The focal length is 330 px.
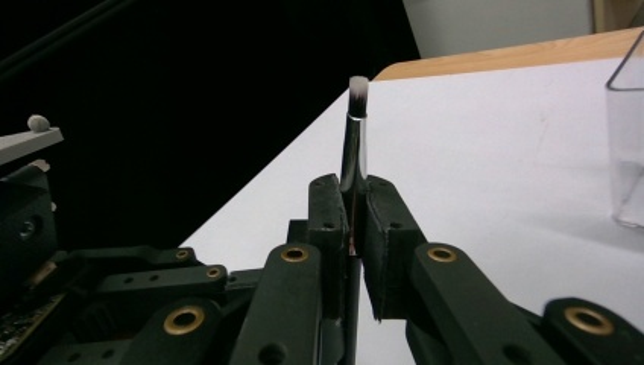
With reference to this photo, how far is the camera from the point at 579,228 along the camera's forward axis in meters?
0.219

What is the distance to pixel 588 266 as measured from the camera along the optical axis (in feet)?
0.656

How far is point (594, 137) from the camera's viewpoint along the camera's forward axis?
26.5 cm

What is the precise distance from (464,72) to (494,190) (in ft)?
0.900

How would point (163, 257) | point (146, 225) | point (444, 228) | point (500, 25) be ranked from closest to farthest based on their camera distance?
1. point (163, 257)
2. point (444, 228)
3. point (146, 225)
4. point (500, 25)

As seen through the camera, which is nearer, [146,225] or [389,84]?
[389,84]

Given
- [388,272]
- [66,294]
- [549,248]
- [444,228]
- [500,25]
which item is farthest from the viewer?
[500,25]

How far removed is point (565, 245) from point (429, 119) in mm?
226

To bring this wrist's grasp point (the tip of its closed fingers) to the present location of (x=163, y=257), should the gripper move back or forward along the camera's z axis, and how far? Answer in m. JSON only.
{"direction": "forward", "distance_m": 0.027}

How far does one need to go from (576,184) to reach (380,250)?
0.240m

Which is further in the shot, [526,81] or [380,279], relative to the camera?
[526,81]

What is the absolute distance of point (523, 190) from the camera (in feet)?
0.863

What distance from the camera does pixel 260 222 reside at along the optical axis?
42.4cm

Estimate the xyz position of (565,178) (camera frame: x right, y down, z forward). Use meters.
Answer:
(0.188, -0.003, 0.252)

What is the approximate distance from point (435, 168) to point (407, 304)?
0.278 meters

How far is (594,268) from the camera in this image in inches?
7.77

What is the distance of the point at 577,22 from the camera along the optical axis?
45.89 inches

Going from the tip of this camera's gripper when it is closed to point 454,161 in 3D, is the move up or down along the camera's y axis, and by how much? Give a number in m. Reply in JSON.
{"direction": "up", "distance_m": 0.027}

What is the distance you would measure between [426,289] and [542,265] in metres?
0.196

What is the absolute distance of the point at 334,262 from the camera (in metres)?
0.079

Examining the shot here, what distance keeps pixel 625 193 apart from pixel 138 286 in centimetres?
25.8

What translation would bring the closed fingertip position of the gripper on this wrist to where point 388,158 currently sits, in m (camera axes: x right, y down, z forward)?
(0.070, -0.034, 0.277)

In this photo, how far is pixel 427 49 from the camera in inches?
63.59

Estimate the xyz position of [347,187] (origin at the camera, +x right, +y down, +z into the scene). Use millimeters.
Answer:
(7, 2, 95)

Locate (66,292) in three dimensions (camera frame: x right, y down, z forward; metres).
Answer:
(-0.090, 0.039, 0.116)

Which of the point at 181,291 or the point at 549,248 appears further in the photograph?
the point at 549,248

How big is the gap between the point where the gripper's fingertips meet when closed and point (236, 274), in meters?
0.051
